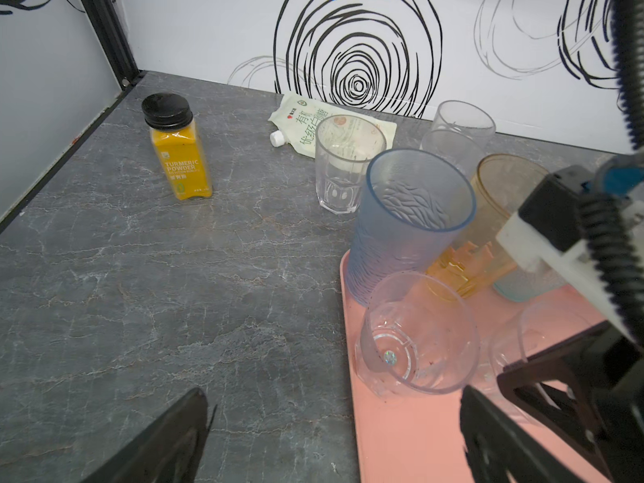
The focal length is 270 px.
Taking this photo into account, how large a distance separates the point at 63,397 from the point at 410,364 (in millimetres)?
295

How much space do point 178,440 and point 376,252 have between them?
0.166 m

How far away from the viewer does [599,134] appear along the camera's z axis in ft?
1.825

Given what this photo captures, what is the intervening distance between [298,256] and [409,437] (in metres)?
0.198

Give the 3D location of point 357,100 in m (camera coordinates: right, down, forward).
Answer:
(0.074, -0.272, 0.557)

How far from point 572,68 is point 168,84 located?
732 mm

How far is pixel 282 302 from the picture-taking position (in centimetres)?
28.7

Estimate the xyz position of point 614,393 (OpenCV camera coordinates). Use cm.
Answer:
(11.3, 5.5, 9.8)

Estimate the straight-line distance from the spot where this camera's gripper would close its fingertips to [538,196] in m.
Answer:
0.135

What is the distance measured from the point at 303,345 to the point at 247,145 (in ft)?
0.973

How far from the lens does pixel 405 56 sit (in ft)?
1.637

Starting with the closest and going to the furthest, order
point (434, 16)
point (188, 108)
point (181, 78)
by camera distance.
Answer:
point (188, 108) < point (434, 16) < point (181, 78)

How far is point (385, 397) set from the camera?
0.242m

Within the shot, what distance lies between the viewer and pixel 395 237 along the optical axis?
18.7 cm

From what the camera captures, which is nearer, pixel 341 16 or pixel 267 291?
pixel 267 291

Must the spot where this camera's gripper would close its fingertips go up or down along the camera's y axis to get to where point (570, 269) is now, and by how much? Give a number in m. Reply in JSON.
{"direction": "up", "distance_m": 0.040}

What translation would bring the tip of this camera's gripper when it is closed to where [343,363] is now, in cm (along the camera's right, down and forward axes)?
(1.8, 5.8, 16.6)

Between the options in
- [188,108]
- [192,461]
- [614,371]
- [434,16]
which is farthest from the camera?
[434,16]

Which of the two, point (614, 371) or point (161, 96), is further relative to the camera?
point (161, 96)

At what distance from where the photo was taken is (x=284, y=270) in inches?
12.17

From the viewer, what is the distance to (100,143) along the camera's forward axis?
388mm

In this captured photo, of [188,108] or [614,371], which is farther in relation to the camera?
[188,108]

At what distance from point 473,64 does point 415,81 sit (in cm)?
10.4

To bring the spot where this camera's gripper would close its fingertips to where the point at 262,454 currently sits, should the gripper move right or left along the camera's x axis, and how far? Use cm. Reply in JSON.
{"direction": "left", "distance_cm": 5.1}

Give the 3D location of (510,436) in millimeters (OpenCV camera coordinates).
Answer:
(48, 47, 66)

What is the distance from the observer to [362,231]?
0.720 feet

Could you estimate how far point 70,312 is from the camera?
26.1 centimetres
